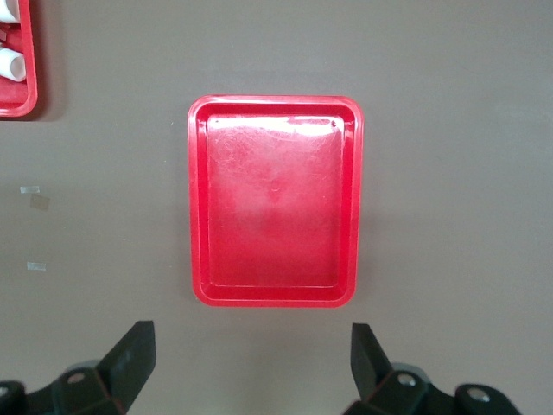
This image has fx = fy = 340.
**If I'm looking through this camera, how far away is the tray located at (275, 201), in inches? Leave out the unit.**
21.5

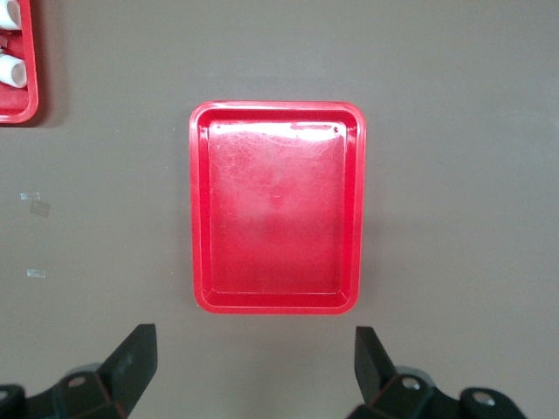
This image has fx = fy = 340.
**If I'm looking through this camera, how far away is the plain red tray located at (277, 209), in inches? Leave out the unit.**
21.6

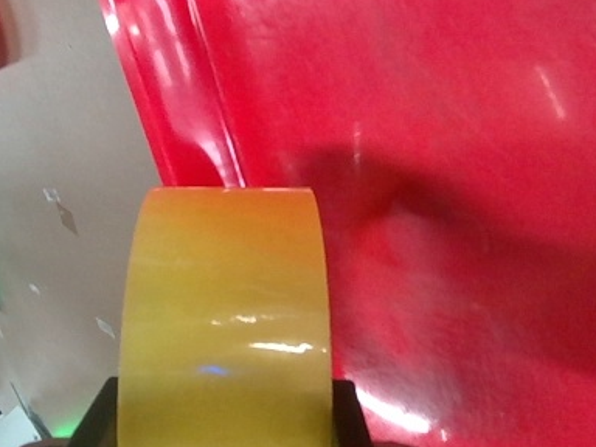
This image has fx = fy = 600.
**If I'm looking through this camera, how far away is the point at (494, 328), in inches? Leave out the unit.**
7.9

